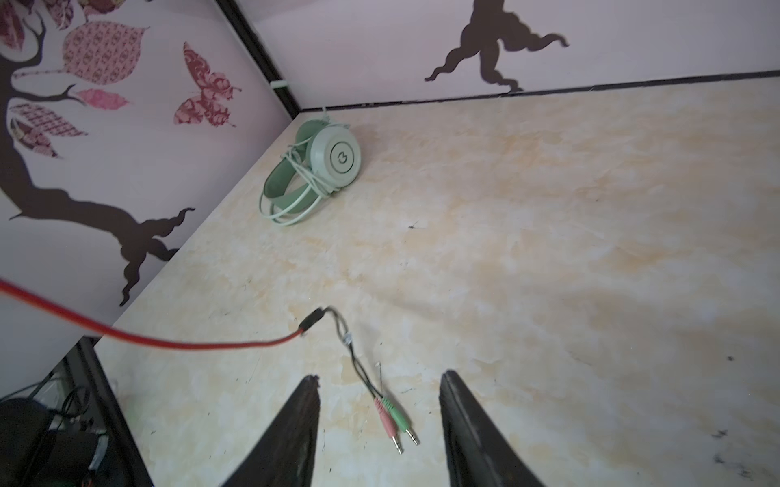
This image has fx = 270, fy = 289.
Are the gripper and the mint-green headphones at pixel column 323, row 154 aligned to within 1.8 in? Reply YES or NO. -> NO
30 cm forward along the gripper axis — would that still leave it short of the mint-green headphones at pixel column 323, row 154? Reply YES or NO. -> YES
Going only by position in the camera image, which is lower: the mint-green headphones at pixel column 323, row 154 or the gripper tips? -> the gripper tips
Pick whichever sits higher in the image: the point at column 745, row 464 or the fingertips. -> the fingertips
